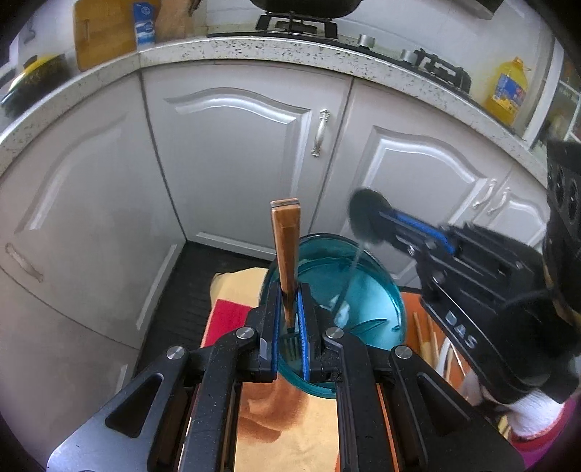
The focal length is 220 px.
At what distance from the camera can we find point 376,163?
43.4cm

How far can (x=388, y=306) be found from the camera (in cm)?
17.5

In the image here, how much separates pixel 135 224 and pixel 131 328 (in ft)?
1.055

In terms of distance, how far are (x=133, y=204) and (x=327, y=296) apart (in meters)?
0.531

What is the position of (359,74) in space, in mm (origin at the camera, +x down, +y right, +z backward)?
(-263, 116, -278)

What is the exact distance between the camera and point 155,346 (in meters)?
0.596

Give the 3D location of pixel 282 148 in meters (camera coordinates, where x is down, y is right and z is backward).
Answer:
(-0.189, -0.010, -0.451)

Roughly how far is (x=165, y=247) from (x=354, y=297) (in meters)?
0.692

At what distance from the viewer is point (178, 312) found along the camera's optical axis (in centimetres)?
68.4

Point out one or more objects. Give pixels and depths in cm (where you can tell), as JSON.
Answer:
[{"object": "white cabinet doors", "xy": [232, 153], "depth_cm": 48.0}, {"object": "metal spoon", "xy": [367, 221], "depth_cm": 15.3}, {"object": "wooden-handled fork", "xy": [285, 247]}, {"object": "teal holder", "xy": [363, 290], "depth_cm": 19.2}]

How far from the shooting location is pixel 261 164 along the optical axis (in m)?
0.495

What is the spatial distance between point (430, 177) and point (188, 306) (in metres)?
0.823

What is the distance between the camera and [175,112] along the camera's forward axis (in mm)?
404

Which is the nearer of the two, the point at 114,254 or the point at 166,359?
the point at 166,359

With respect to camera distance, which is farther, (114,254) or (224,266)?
(224,266)

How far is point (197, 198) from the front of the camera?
0.630 meters

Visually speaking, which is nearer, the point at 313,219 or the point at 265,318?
the point at 265,318

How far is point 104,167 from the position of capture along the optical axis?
1.087 feet
